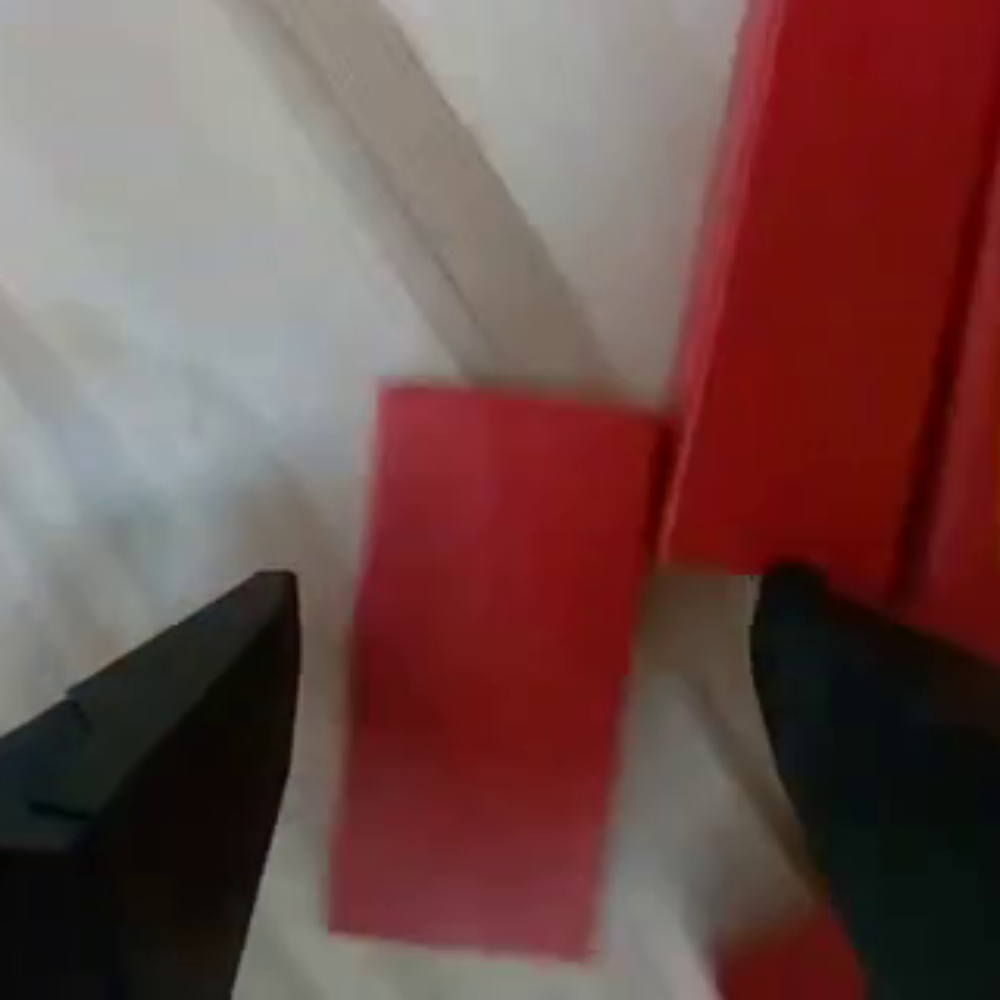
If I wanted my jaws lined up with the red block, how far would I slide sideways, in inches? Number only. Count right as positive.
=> -0.2
